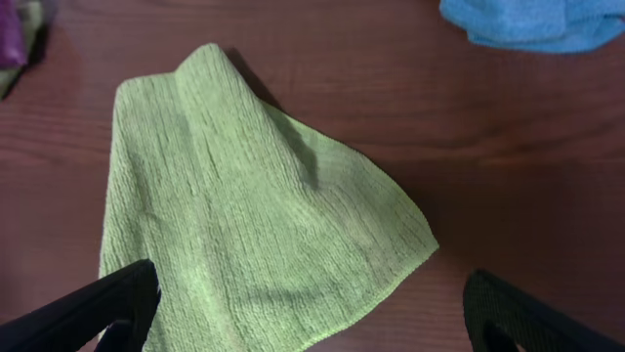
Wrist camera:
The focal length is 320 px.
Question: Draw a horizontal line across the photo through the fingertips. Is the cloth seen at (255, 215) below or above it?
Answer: Above

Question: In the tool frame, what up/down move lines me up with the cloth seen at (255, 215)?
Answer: Down by 7.4 centimetres

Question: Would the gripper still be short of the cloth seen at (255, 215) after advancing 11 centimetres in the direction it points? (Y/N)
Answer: Y

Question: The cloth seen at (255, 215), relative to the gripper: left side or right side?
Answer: Left

